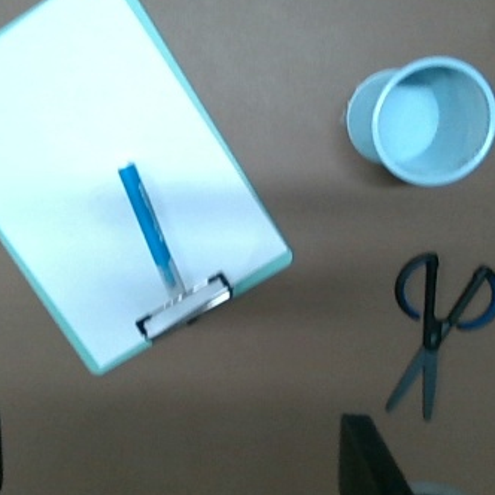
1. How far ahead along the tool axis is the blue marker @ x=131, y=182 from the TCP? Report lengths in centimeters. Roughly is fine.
35 cm.
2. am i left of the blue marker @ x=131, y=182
Nope.
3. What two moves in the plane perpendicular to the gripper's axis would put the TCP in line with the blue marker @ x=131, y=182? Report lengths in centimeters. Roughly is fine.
Left 6 cm, then up 5 cm.
